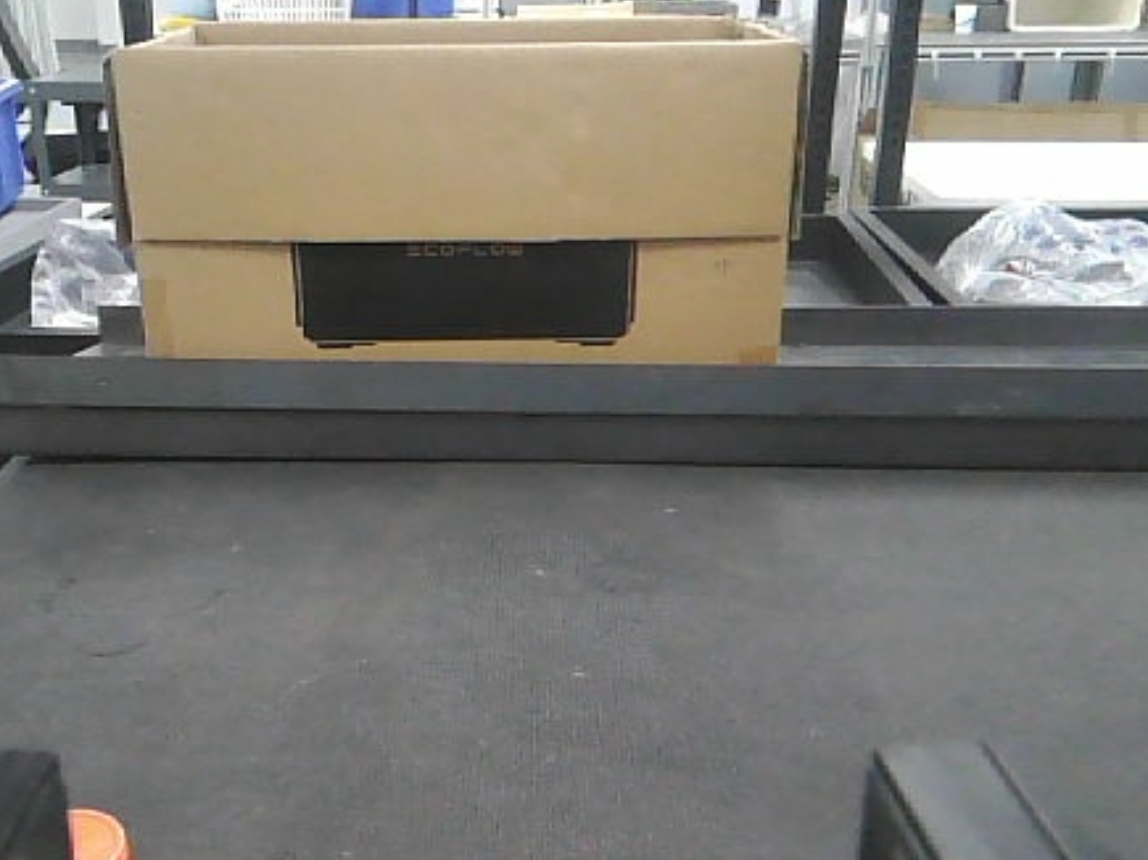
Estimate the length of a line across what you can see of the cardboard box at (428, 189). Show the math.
True span ≈ 44.2 cm
Opposite edges: (127, 189), (793, 189)
Apparent span = 793 - 127 = 666 px
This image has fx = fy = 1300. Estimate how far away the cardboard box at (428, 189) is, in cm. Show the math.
Distance = focal length × true span / apparent span = 1300 × 44.2 / 666 = 86.3 cm
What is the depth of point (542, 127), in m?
0.85
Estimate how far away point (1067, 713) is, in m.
0.63
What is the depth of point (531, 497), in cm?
86.4
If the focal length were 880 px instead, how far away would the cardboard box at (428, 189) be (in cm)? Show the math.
Distance = focal length × true span / apparent span = 880 × 44.2 / 666 = 58.4 cm
